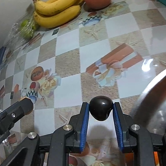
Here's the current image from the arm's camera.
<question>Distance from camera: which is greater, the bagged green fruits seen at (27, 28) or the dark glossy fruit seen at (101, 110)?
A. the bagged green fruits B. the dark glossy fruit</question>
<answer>A</answer>
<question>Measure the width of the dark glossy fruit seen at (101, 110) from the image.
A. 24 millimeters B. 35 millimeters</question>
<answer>A</answer>
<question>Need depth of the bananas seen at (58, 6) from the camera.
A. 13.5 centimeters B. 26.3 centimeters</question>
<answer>B</answer>
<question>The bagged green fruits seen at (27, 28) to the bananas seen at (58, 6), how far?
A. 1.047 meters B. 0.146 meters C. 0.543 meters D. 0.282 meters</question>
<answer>B</answer>
